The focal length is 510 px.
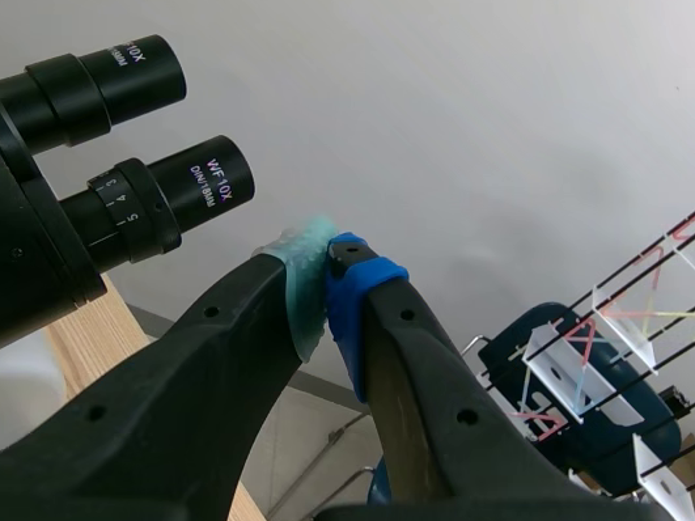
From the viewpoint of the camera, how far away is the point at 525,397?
105.4cm

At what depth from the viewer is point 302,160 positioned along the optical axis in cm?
111.3

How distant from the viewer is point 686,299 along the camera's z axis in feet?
4.264

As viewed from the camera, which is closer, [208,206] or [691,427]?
[208,206]

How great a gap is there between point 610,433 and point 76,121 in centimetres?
116.1

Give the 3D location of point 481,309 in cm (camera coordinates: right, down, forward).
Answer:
(37.0, 13.6, 141.0)

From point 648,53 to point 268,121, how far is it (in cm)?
76.8

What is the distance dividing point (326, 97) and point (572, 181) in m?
0.589

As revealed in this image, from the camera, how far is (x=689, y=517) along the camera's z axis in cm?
92.1

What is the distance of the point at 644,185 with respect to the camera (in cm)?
114.0

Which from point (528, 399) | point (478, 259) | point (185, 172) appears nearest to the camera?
point (185, 172)

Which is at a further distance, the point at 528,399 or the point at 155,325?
the point at 155,325

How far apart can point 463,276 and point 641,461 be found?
0.570 meters

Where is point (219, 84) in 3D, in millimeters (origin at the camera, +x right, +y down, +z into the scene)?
(-250, -345, 1000)

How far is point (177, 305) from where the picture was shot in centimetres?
139.1

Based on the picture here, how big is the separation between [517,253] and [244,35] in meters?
0.814

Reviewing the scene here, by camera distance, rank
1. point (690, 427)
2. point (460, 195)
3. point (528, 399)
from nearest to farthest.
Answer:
point (528, 399)
point (460, 195)
point (690, 427)

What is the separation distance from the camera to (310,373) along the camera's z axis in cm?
166.1

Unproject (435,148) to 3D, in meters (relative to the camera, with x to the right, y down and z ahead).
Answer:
(0.190, -0.242, 1.094)

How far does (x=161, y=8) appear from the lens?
0.912m

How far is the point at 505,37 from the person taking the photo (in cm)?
94.3

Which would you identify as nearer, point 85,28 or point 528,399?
point 85,28

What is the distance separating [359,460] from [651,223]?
1.115m
